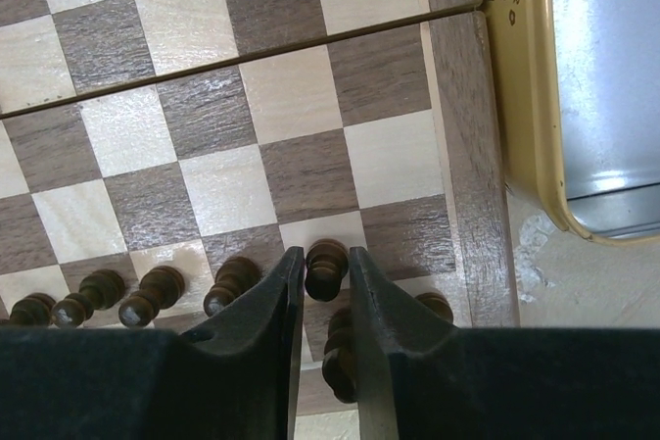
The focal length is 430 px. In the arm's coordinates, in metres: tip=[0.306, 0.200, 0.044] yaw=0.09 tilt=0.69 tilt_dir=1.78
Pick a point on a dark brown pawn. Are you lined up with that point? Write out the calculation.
Dark brown pawn: pixel (160, 292)
Spot straight below the gripper: (326, 255)
Gap right in the picture ~ -0.061 m
Gap up in the picture ~ -0.015 m
Picture right, in the arm's axes = (cos(yaw), sin(yaw)) = (cos(0.09), sin(0.09)) = (0.996, 0.090)
Picture up, in the arm's axes = (-sin(yaw), cos(yaw)) = (-0.090, 0.996)
Move = gap right * picture right + gap up * picture up = -0.061 * (0.996, 0.090) + (-0.015) * (-0.090, 0.996) = (-0.059, -0.020) m
Target = tip + move = (0.306, 0.200) + (-0.059, -0.020) = (0.247, 0.180) m
Length of the move = sqrt((-0.059)**2 + (-0.020)**2) = 0.062 m
Lined up (within 0.02 m)? 0.062 >= 0.02, so no
